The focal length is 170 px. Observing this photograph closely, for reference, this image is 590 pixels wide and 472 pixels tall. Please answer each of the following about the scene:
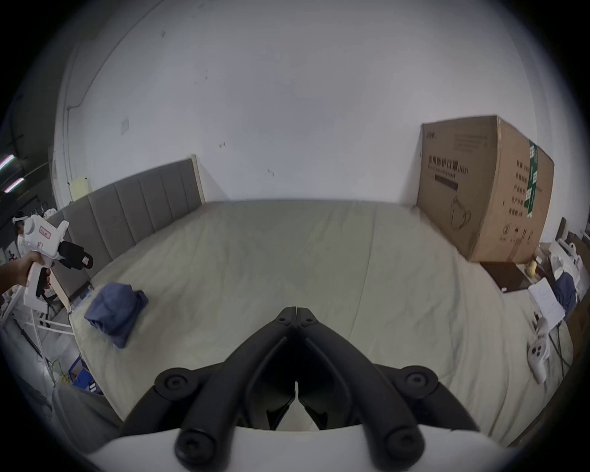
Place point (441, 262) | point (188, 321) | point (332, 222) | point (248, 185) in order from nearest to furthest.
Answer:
point (188, 321) < point (441, 262) < point (332, 222) < point (248, 185)

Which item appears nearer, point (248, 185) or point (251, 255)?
point (251, 255)

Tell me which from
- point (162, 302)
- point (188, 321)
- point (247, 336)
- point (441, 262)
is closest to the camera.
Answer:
point (247, 336)

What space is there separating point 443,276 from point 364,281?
251mm

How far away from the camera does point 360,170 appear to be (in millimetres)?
929

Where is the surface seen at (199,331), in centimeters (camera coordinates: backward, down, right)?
(-29.7, 19.9, -19.9)

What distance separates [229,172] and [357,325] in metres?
1.166

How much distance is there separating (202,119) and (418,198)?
1.531m

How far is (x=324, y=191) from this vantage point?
3.411ft

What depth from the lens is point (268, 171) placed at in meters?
1.053

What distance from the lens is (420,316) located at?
286 mm

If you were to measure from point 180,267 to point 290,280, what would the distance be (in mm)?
375

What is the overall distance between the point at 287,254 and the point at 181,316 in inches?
13.56

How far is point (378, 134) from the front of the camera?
0.804 metres

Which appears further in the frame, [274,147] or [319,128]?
[274,147]

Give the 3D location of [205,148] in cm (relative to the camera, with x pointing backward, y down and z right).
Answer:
(-105.0, -63.0, -63.9)

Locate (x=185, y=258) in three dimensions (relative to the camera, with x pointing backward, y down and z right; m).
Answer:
(-0.543, 0.078, -0.390)

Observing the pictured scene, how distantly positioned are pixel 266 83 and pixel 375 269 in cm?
112.6

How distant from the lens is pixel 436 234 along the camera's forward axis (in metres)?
0.572

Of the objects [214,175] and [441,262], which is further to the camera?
[214,175]

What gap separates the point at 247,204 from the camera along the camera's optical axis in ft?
3.360

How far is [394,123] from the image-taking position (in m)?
0.744

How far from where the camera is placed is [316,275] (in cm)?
44.2
